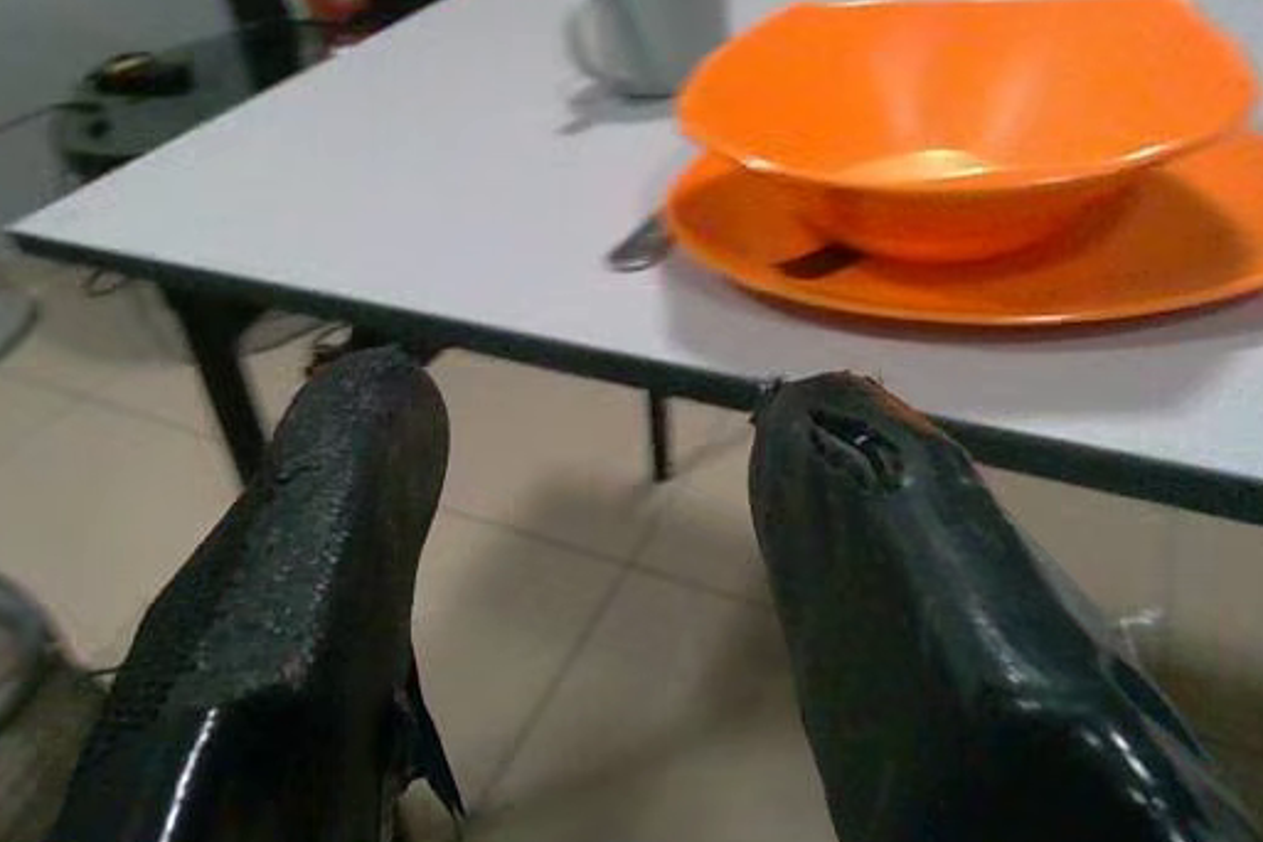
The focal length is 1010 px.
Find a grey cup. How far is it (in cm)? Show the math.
Position in the image: (648, 18)
Opposite edges: (572, 11), (725, 11)
Size in pixels = 725 − 572 = 153 px
Real size ≈ 8.6 cm
Depth = focal length × real size / size in pixels = 1010 × 8.6 / 153 = 56.8 cm
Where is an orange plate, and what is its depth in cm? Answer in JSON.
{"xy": [1202, 235], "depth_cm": 34.7}
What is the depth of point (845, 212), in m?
0.35
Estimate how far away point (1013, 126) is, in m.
0.41
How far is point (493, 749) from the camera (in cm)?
97.2
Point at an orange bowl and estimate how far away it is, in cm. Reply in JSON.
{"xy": [934, 129], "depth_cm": 42.1}
